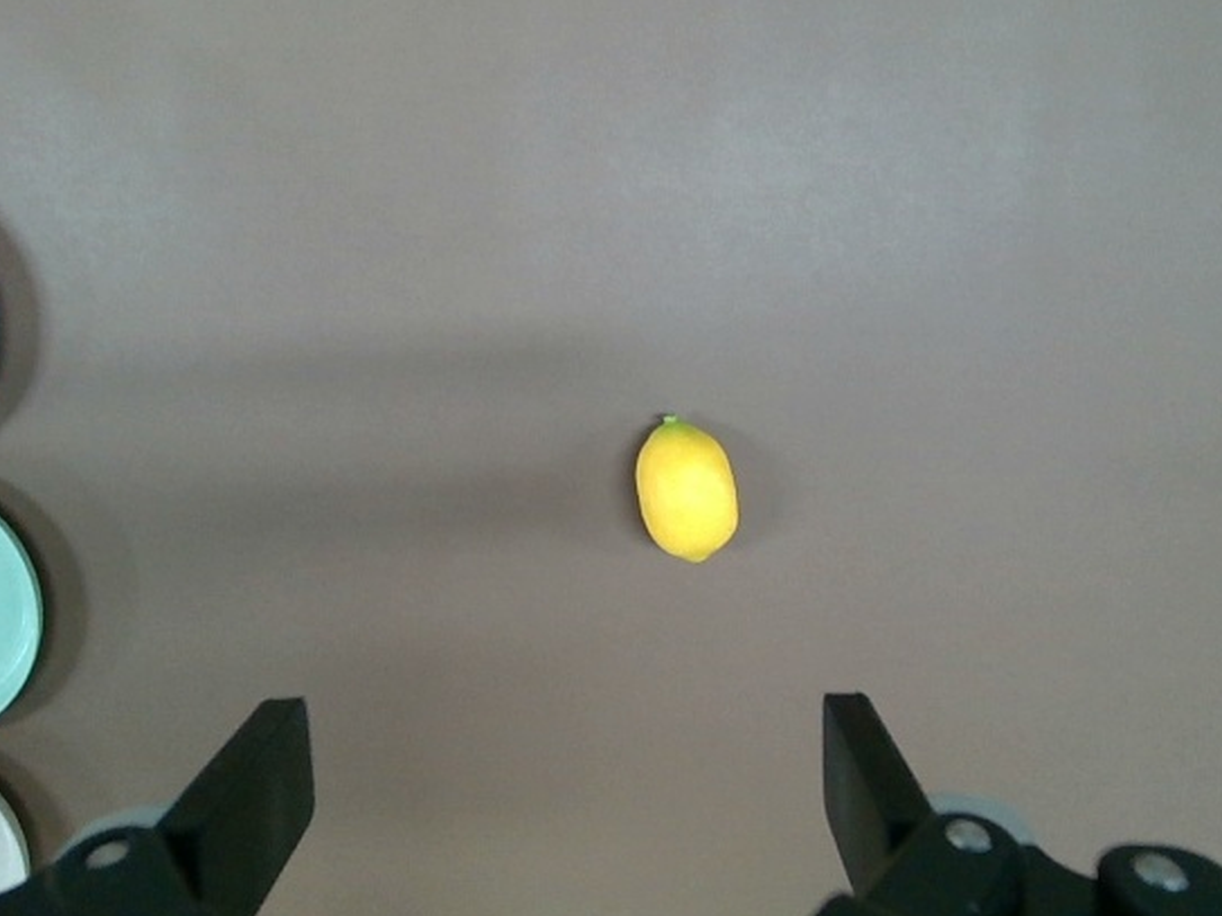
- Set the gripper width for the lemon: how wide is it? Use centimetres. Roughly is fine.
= 6
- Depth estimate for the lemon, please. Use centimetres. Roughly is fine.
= 51
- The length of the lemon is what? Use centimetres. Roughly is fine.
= 9
